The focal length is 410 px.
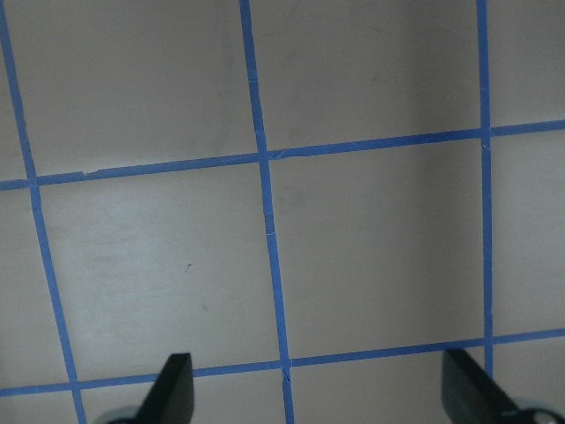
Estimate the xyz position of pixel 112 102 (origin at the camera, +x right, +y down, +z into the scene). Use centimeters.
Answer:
(-17.8, -11.3, 42.5)

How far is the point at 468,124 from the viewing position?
0.438m

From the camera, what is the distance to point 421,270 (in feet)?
1.522

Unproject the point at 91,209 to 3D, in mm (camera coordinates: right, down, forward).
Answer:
(-208, -2, 443)

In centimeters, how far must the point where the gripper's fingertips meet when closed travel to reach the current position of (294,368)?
34.4

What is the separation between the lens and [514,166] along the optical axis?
446mm

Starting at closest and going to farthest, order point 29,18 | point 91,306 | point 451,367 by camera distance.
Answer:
point 451,367 → point 29,18 → point 91,306

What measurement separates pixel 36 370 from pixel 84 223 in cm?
18.7

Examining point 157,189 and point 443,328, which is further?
point 443,328

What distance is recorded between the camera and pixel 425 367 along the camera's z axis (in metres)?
0.484

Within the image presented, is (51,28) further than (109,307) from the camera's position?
No

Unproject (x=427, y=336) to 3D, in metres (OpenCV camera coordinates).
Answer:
(0.167, 0.144, 0.478)

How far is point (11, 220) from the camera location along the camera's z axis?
44.2 centimetres

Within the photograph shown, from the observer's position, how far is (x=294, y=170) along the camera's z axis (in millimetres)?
442

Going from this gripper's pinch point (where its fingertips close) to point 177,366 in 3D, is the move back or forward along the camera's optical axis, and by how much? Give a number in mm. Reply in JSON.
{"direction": "back", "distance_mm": 27}

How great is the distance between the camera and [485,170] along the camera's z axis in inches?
17.57

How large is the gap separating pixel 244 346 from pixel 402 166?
270 mm

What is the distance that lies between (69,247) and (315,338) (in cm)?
29.3

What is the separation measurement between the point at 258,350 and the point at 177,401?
0.365m

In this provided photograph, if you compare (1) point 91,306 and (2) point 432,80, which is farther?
(1) point 91,306

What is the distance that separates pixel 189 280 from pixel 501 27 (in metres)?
0.427

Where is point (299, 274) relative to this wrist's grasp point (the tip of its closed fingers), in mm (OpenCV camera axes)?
(5, 12, 302)

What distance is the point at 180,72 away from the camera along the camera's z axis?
42.2 centimetres

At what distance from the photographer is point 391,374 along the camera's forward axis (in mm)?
485

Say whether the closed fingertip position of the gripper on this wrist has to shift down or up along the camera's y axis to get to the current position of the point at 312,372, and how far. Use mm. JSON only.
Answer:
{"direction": "down", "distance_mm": 131}

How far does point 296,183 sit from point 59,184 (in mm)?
253

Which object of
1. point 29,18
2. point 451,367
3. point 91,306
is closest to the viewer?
point 451,367
